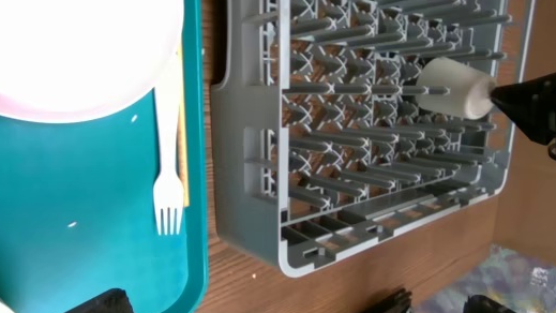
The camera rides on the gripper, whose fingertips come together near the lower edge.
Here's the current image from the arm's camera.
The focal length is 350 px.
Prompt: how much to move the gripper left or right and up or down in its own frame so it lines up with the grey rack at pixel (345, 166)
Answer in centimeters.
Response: 6.1 cm right, 10.4 cm down

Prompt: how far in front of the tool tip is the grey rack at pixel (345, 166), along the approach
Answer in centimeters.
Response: 34.4 cm

